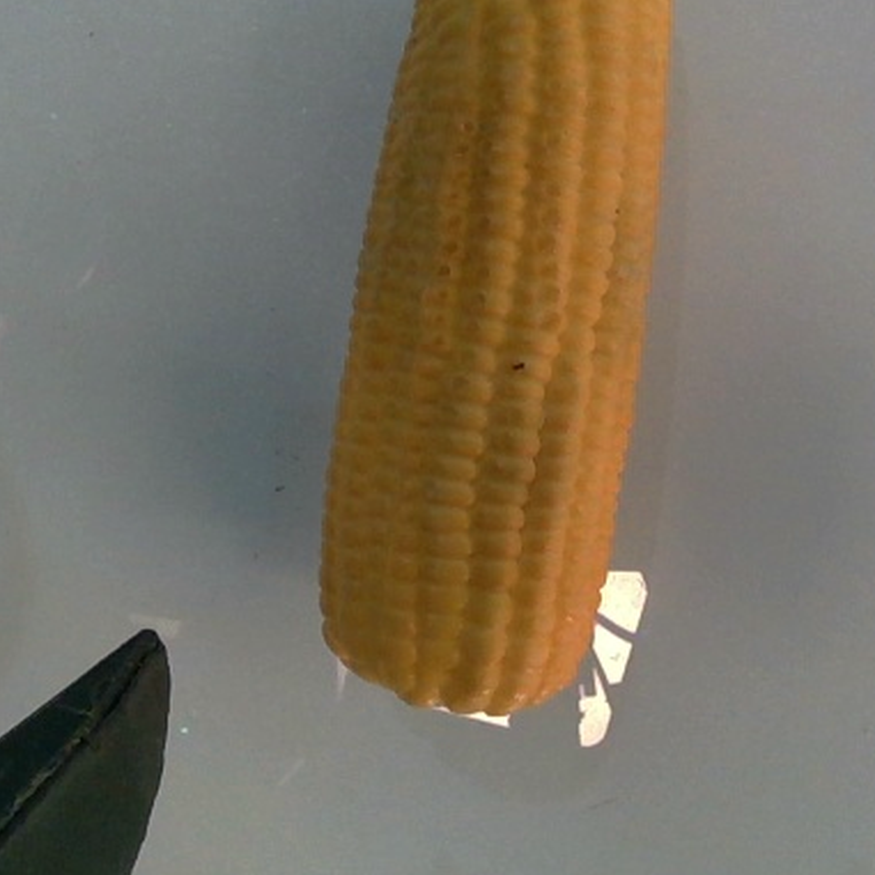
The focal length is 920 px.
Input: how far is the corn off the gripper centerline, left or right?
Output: 3 millimeters to the left
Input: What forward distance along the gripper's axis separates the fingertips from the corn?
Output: 58 millimeters
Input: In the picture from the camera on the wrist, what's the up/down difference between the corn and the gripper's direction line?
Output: 22 millimeters up
